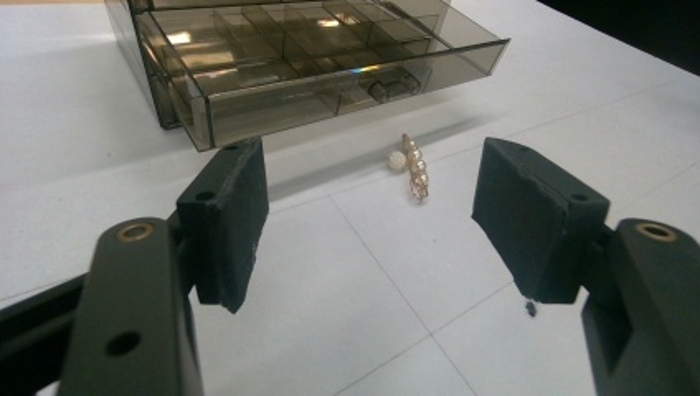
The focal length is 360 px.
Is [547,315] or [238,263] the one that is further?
[547,315]

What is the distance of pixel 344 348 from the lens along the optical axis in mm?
148

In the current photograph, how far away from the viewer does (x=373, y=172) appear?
227mm

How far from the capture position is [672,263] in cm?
6.3

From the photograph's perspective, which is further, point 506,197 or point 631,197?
point 631,197

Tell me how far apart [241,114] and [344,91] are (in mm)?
59

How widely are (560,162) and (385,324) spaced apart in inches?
7.85

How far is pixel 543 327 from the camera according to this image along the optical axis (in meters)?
0.17

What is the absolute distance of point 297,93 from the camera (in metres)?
0.18

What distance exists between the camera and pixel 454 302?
17.2cm

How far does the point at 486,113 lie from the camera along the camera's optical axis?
0.30 m

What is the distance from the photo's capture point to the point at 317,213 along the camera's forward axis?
0.20 m

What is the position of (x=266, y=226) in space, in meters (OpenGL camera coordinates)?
(-0.043, -0.015, -0.184)

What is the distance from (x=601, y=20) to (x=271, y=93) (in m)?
0.67

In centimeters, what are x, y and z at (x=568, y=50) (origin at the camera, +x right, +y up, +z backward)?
(27.5, 18.6, -44.7)

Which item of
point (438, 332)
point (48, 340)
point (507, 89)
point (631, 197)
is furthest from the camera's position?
point (507, 89)

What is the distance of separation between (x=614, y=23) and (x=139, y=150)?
720 millimetres
